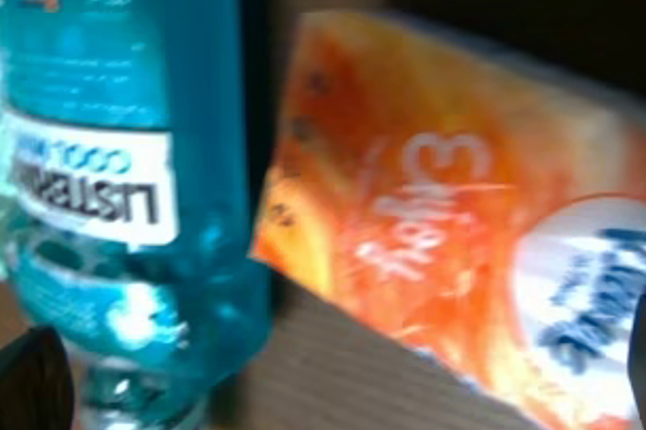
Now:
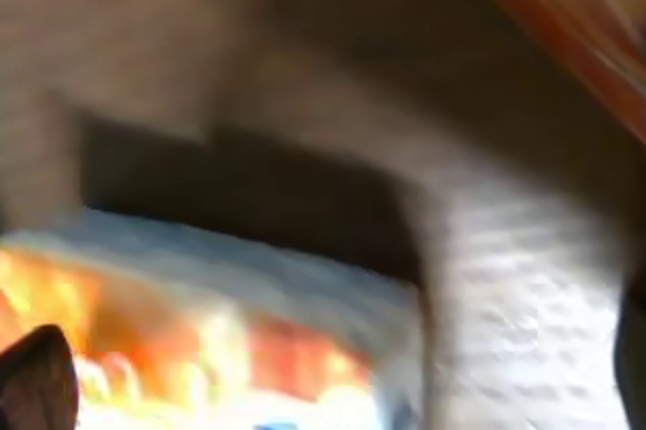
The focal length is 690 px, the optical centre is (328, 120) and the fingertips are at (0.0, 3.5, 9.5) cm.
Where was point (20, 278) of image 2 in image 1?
[366, 48]
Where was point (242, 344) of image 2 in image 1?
[614, 153]
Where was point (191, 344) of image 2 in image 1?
[556, 142]
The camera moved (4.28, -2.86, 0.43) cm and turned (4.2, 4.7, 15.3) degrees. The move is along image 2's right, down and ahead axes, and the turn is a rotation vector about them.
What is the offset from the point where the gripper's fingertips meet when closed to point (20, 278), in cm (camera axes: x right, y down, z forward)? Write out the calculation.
In image 1: (366, 48)
Lens distortion: small
With the camera's turn undone = (366, 48) rotated by (-4.2, -4.7, -15.3) degrees = (296, 98)
Parallax in x = 296 - 20 = 276 px
Pixels from centre = 296 - 328 = -32 px
Depth = (focal length * move right - pixels from centre * move ahead) / parallax = (690 * 4.28 - (-32) * 0.43) / 276 = (2953.2 - (-13.76)) / 276 = 2966.96 / 276 = 10.7 cm
Right of the camera = (x - centre x) * depth / focal length = (20 - 328) * 10.7 / 690 = -4.8 cm
Down from the camera = (y - centre y) * depth / focal length = (278 - 120) * 10.7 / 690 = 2.5 cm
From the fingertips = (right, down, depth) - fingertips = (-4.8, 2.5, 10.7) - (0.0, 3.5, 9.5) = (-4.8, -1.0, 1.2) cm
Between the fingers? maybe
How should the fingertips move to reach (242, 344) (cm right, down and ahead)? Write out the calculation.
In image 1: (614, 153)
Lens distortion: small
With the camera's turn undone = (614, 153) rotated by (-4.2, -4.7, -15.3) degrees = (556, 134)
Parallax in x = 556 - 242 = 314 px
Pixels from centre = 556 - 328 = 228 px
Depth = (focal length * move right - pixels from centre * move ahead) / parallax = (690 * 4.28 - 228 * 0.43) / 314 = (2953.2 - 98.04) / 314 = 2855.16 / 314 = 9.1 cm
Right of the camera = (x - centre x) * depth / focal length = (242 - 328) * 9.1 / 690 = -1.1 cm
Down from the camera = (y - centre y) * depth / focal length = (344 - 120) * 9.1 / 690 = 3.0 cm
From the fingertips = (right, down, depth) - fingertips = (-1.1, 3.0, 9.1) - (0.0, 3.5, 9.5) = (-1.1, -0.5, -0.4) cm
Between the fingers? yes
